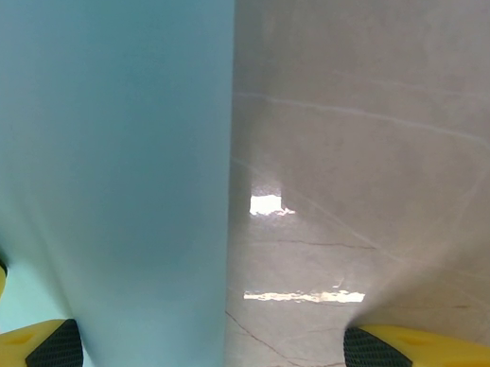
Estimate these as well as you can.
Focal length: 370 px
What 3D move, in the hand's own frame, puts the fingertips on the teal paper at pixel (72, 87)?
left: 27 mm, then up: 61 mm, then forward: 1 mm

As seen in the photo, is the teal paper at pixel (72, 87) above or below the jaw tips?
above

